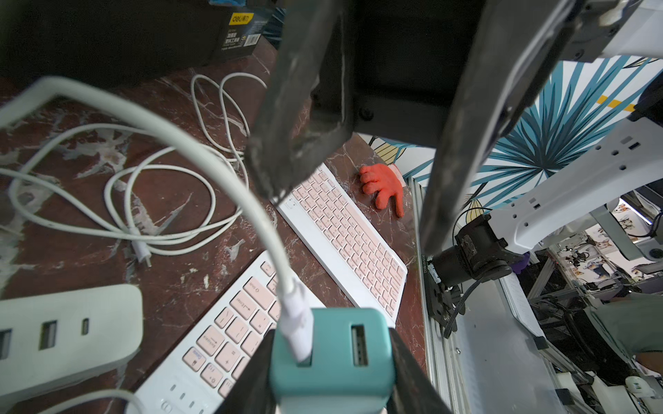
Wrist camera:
The spot at pixel (54, 126) to the spot at pixel (114, 240), how far, in centimeters?

It comes to 10.2 cm.

The spot at pixel (145, 371) to the spot at pixel (499, 188), how far, in centimeters?

It comes to 82.8 cm.

The spot at pixel (139, 279) to the spot at pixel (354, 204), how far, in centimeters?

It comes to 30.6 cm.

In this image, which is closer: the spot at pixel (54, 126) or the spot at pixel (499, 188)?

The spot at pixel (54, 126), it seems.

I need to know which of the spot at pixel (114, 240) and the spot at pixel (354, 204) is farther from the camera.

The spot at pixel (354, 204) lies farther out.

